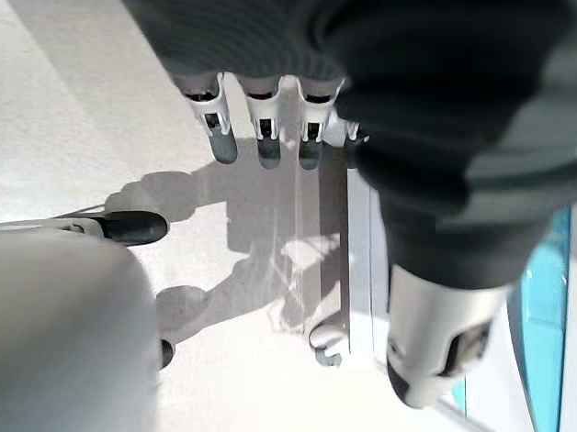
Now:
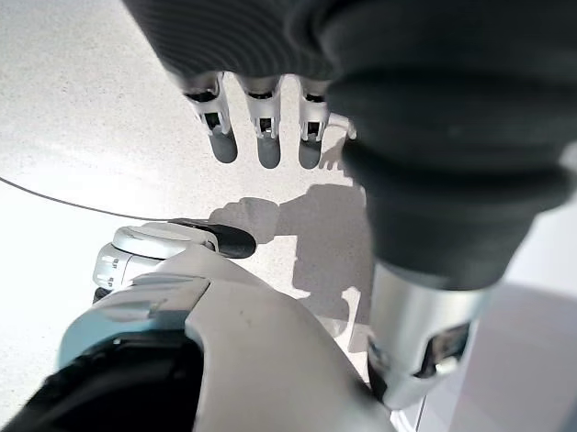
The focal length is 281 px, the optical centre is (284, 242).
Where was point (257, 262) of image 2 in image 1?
[177, 240]
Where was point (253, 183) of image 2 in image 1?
[138, 155]
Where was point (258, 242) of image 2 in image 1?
[170, 219]
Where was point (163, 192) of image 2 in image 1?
[29, 194]
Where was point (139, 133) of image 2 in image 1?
out of view
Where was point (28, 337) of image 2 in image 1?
out of view
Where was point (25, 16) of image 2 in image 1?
out of view
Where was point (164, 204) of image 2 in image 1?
[37, 208]
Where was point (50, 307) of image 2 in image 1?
out of view
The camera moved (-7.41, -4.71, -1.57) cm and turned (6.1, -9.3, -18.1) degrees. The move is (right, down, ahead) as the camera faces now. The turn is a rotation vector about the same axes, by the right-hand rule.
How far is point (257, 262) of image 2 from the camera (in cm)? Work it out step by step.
Match in image 1: (177, 240)
Lens distortion: small
Without the rotation = (177, 240) rotated by (-6.1, 9.3, 18.1) degrees = (227, 244)
Disparity in x = 227 - 257 = -30 px
Pixels from centre = 227 - 284 = -57 px
Depth = (focal length · move right - pixels from centre · move ahead) / disparity = (281 · (-7.41) - (-57) · (-1.57)) / (-30) = (-2082.21 - 89.49) / (-30) = -2171.7 / (-30) = 72.4 cm
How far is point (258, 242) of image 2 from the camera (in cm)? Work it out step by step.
Match in image 1: (170, 219)
Lens distortion: small
Without the rotation = (170, 219) rotated by (-6.1, 9.3, 18.1) degrees = (228, 223)
Disparity in x = 228 - 258 = -30 px
Pixels from centre = 228 - 284 = -56 px
Depth = (focal length · move right - pixels from centre · move ahead) / disparity = (281 · (-7.41) - (-56) · (-1.57)) / (-30) = (-2082.21 - 87.92) / (-30) = -2170.13 / (-30) = 72.3 cm
